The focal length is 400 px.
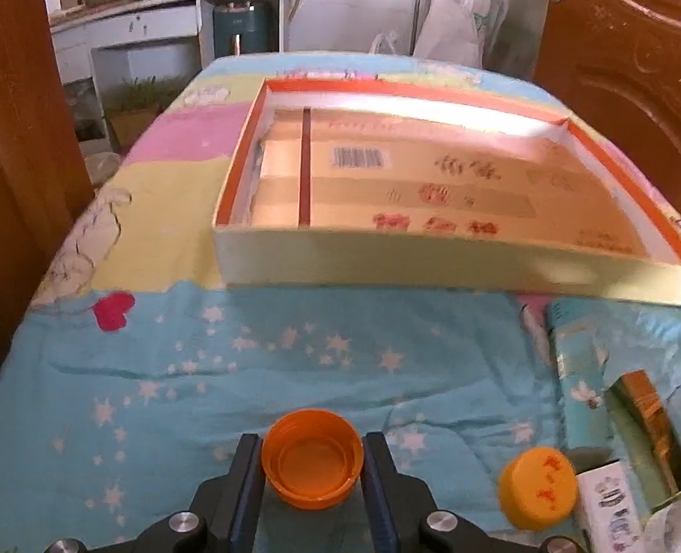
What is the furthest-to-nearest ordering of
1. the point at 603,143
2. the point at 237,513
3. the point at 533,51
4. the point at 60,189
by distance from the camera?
the point at 533,51 > the point at 603,143 > the point at 60,189 > the point at 237,513

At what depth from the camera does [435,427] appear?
13.9 cm

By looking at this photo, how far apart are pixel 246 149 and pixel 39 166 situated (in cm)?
12.8

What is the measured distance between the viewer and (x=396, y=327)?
0.171 m

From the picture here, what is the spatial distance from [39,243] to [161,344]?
11.8cm

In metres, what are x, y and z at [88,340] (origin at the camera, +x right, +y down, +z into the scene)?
(-0.111, 0.025, 0.151)

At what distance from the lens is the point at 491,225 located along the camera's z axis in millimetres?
231

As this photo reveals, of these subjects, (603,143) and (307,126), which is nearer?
(307,126)

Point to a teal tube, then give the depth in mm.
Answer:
(578, 368), 150 mm

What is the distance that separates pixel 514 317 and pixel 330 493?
123 mm

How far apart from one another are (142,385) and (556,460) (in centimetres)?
15.9

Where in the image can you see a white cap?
(673, 536)

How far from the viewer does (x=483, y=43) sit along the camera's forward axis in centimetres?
128.5

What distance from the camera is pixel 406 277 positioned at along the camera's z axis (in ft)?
0.606

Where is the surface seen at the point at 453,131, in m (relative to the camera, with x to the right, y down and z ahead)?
(0.098, -0.129, 0.328)

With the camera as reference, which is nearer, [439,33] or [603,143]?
[603,143]

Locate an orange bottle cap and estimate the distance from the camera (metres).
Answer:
[312,470], 0.110 metres

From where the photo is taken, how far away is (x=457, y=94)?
33.9 cm

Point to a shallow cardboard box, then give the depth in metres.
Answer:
[450, 267], 0.180 metres

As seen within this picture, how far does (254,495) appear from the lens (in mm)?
88

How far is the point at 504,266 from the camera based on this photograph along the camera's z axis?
0.180m
